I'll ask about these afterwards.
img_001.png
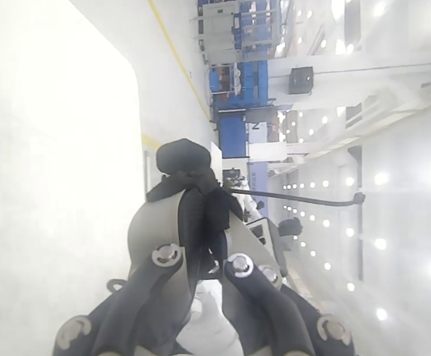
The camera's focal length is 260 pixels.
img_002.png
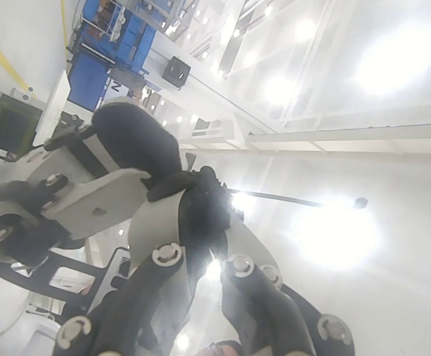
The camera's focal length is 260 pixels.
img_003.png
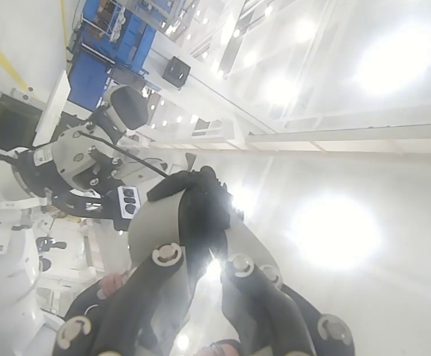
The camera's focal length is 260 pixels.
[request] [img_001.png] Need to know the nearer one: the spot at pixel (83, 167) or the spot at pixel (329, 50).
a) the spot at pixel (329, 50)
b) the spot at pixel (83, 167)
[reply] b
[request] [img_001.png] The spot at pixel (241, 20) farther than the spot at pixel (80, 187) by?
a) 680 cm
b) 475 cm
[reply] b
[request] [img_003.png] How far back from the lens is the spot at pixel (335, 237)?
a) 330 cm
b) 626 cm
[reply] a
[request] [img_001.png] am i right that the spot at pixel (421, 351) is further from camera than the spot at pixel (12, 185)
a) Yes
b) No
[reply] a
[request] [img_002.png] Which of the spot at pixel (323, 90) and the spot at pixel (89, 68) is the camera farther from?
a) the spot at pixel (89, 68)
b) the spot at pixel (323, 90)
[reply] a
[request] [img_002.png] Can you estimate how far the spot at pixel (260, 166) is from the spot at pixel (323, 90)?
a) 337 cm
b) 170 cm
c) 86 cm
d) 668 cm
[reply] b
